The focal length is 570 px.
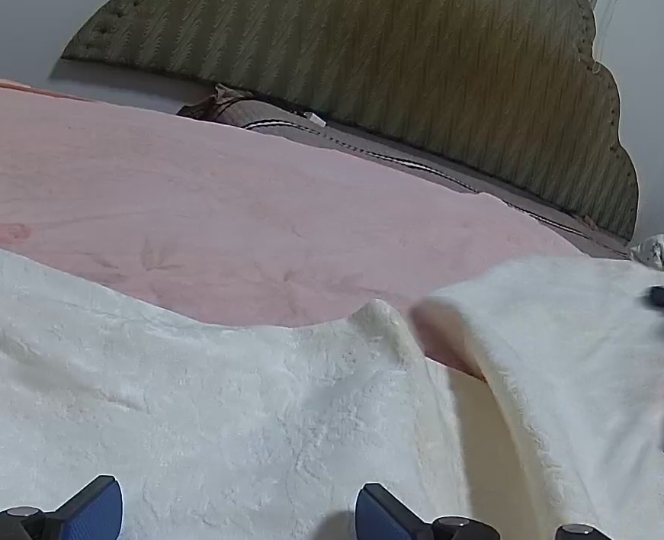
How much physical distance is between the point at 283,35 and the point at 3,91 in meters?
0.941

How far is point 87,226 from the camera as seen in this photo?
287 mm

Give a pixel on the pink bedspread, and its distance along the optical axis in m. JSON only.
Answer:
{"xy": [25, 181], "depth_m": 0.317}

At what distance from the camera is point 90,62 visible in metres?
1.231

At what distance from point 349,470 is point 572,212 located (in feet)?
6.626

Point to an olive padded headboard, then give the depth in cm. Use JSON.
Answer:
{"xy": [376, 45], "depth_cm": 144.4}

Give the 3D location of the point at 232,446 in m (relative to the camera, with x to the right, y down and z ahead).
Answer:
(-0.031, 0.055, 0.172)

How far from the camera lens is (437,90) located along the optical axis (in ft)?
5.143

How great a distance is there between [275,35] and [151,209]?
3.753 ft

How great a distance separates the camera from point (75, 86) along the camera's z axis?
1240 millimetres

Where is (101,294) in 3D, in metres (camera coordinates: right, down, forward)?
(-0.092, 0.008, 0.215)

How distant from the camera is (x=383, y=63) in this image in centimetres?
147.5

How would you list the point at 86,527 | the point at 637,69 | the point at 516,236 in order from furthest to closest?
1. the point at 637,69
2. the point at 516,236
3. the point at 86,527

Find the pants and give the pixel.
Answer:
(559, 348)

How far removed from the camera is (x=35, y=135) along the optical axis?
1.354 ft

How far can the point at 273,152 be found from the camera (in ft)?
2.021

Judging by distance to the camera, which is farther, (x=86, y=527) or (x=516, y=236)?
(x=516, y=236)

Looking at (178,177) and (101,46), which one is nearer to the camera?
(178,177)

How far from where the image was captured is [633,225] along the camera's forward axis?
6.982 ft

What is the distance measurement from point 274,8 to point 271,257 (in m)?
1.176
